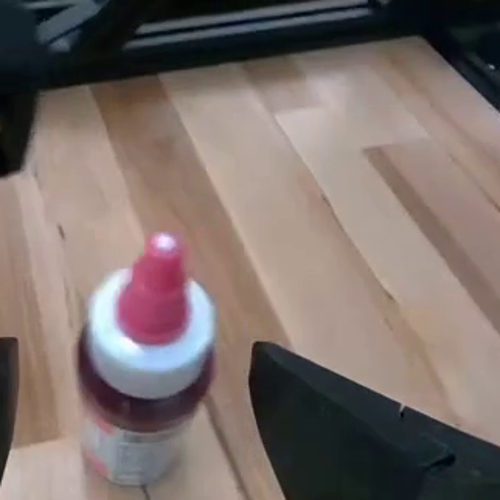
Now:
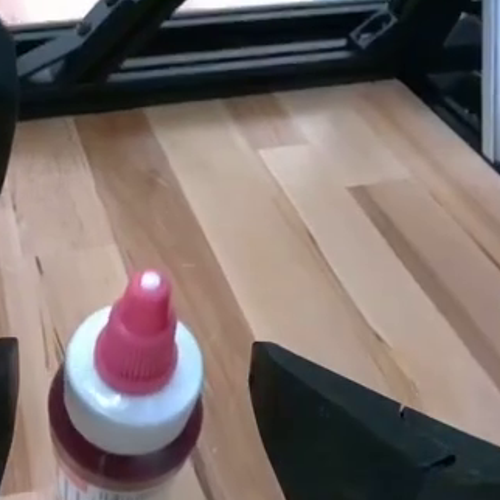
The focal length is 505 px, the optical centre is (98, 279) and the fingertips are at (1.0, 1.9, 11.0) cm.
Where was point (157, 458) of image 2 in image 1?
[175, 402]
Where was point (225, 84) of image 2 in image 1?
[241, 47]
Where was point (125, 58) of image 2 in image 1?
[140, 23]
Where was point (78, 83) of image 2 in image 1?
[95, 50]
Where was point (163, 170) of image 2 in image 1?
[180, 136]
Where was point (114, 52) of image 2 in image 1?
[129, 18]
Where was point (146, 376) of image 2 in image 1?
[163, 328]
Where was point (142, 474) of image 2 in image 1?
[161, 417]
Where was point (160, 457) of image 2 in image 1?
[178, 401]
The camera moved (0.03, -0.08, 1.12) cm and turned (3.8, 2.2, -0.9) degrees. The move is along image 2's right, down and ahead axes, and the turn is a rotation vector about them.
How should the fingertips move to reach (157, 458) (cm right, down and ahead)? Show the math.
In image 1: (175, 402)
Lens distortion: small
Without the rotation = (175, 402) rotated by (-3.8, -2.2, 0.9) degrees = (154, 438)
Parallax in y = 438 - 458 = -20 px
Pixels from centre = 438 - 279 = 159 px
Depth = (focal length * move down - pixels from centre * move ahead) / parallax = (505 * (-0.08) - 159 * 1.12) / (-20) = (-40.4 - 178.08) / (-20) = -218.48 / (-20) = 10.9 cm
Right of the camera = (x - centre x) * depth / focal length = (157 - 98) * 10.9 / 505 = 1.3 cm
Down from the camera = (y - centre y) * depth / focal length = (458 - 279) * 10.9 / 505 = 3.9 cm
From the fingertips = (right, down, depth) - fingertips = (1.3, 3.9, 10.9) - (1.0, 1.9, 11.0) = (0.3, 2.0, -0.1) cm
Is that point where the fingertips would close? no
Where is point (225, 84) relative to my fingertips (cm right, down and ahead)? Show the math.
In image 1: (241, 47)
Lens distortion: small
Without the rotation = (241, 47) rotated by (-3.8, -2.2, 0.9) degrees = (220, 91)
Parallax in y = 91 - 84 = 7 px, too small to triangulate
Estimated depth: about 31.4 cm
Right of the camera = (x - centre x) * depth / focal length = (225 - 98) * 31.4 / 505 = 7.9 cm
Down from the camera = (y - centre y) * depth / focal length = (84 - 279) * 31.4 / 505 = -12.1 cm
From the fingertips = (right, down, depth) - fingertips = (7.9, -12.1, 31.4) - (1.0, 1.9, 11.0) = (6.9, -14.0, 20.4) cm
Is that point where the fingertips would close? no
